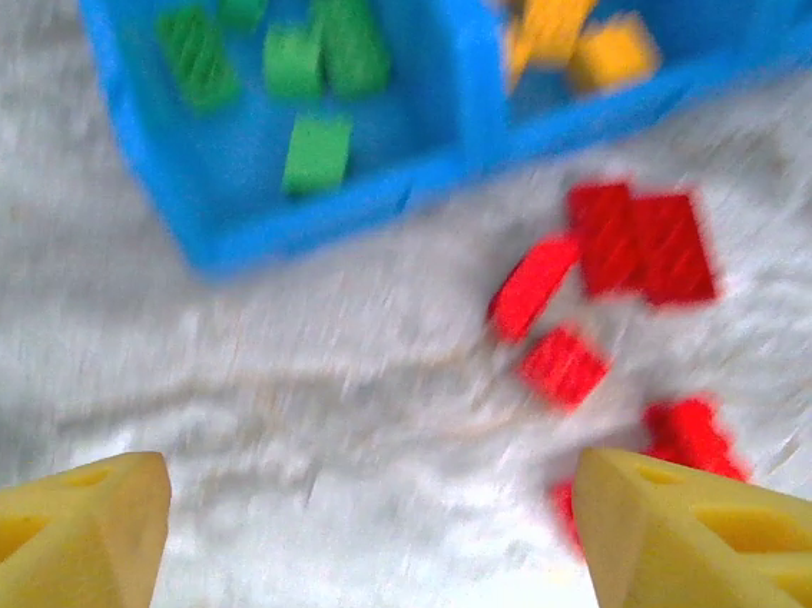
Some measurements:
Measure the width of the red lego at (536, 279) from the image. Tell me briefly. Approximately 2.2cm.
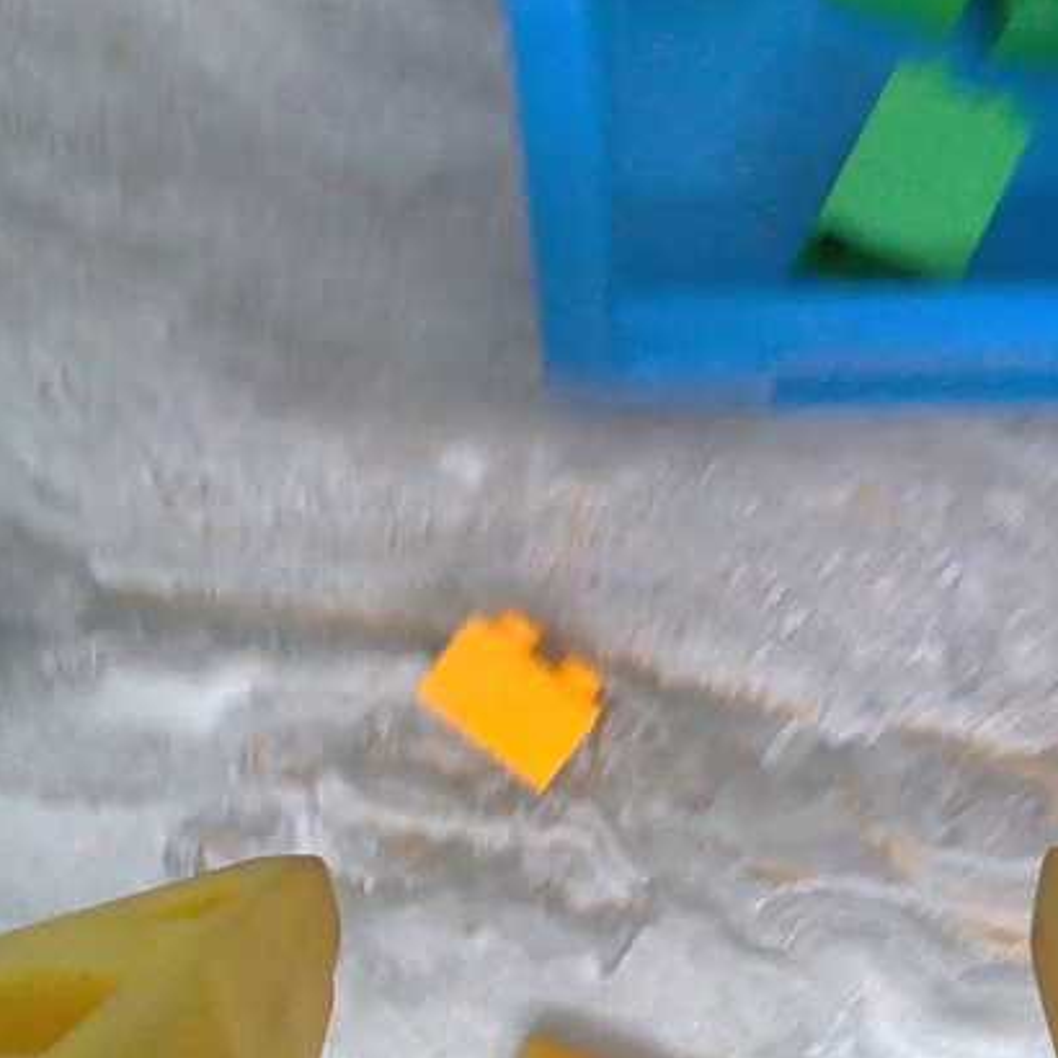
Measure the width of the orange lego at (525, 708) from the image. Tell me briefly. Approximately 2.1cm.
